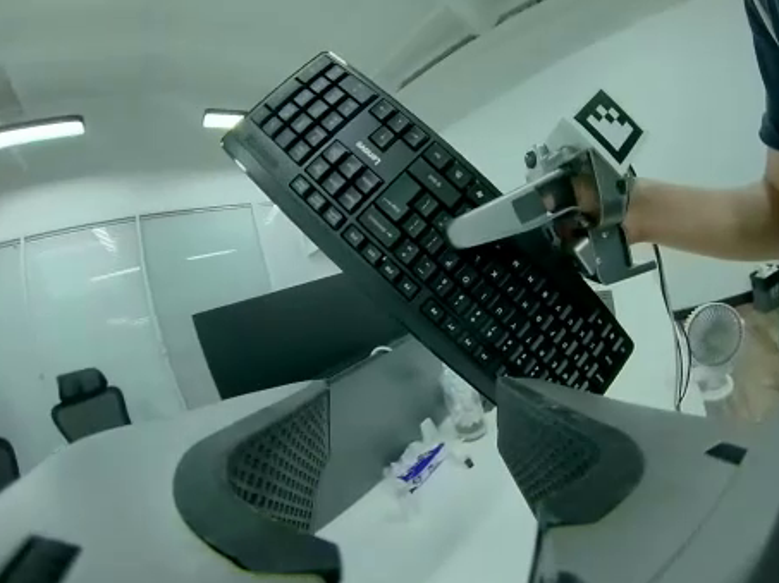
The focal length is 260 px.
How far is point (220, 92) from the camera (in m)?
2.068
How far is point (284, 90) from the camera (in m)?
0.203
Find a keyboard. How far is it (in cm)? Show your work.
Position in the image: (360, 176)
Edge pixels: (375, 303), (491, 185)
Size in the image = sqrt((491 - 375)**2 + (303 - 185)**2) = 165 px
True size ~ 13.6 cm
Distance = focal length * true size / size in the image = 260 * 13.6 / 165 = 21.4 cm
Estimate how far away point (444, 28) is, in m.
2.414
